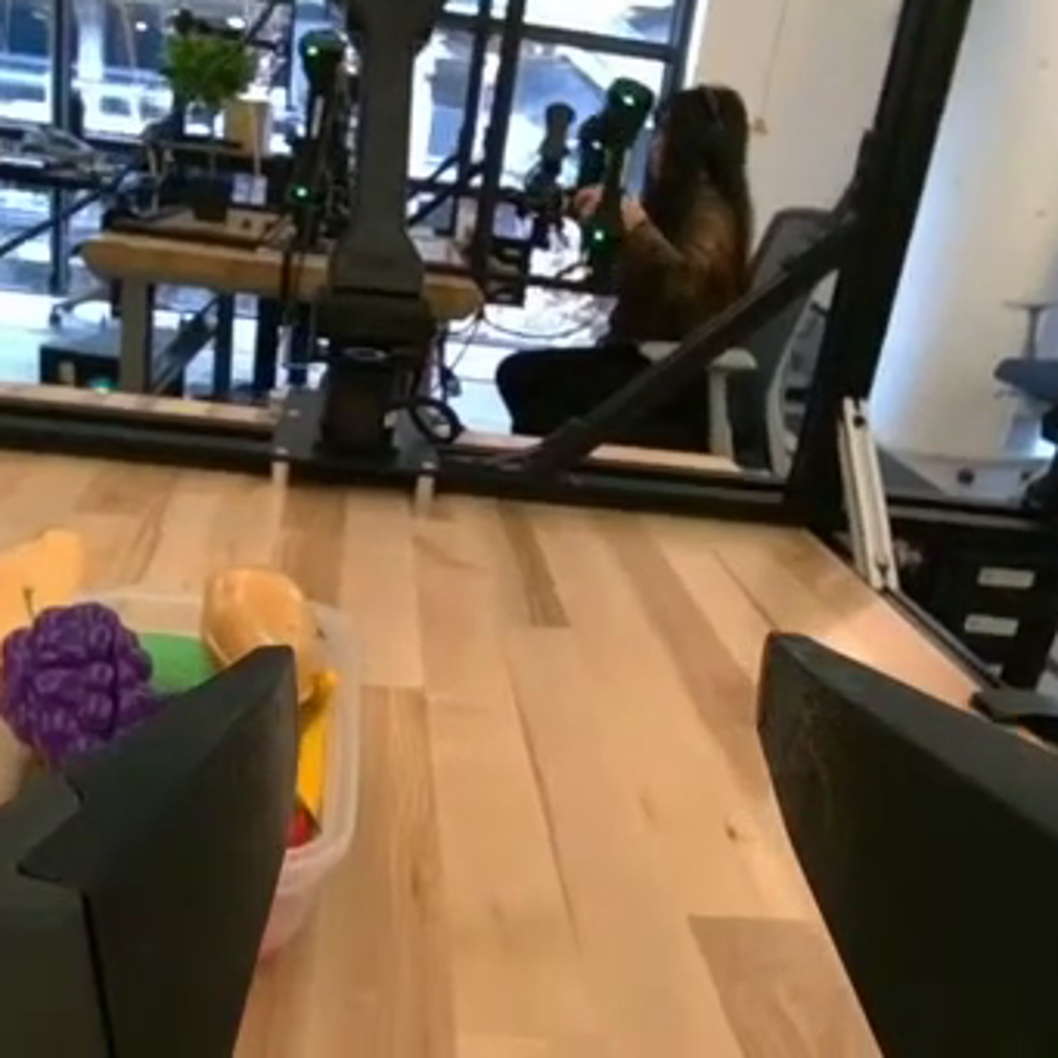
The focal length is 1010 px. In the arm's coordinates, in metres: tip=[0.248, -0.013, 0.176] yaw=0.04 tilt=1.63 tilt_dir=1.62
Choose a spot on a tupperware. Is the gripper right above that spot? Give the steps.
Tupperware: pixel (333, 764)
Spot straight below the gripper: below the picture
Error right in the picture ≈ -0.028 m
Error up in the picture ≈ 0.205 m
Picture right, in the arm's axes = (cos(yaw), sin(yaw)) = (cos(0.04), sin(0.04)) = (0.999, 0.040)
Picture up, in the arm's axes = (-sin(yaw), cos(yaw)) = (-0.040, 0.999)
Move = error right × picture right + error up × picture up = -0.028 × (0.999, 0.040) + 0.205 × (-0.040, 0.999) = (-0.036, 0.204) m
Goal = tip + move = (0.248, -0.013) + (-0.036, 0.204) = (0.212, 0.191) m
Length of the move = √((-0.036)² + 0.204²) = 0.207 m
Lined up (within 0.02 m)? 0.207 ≥ 0.02, so no
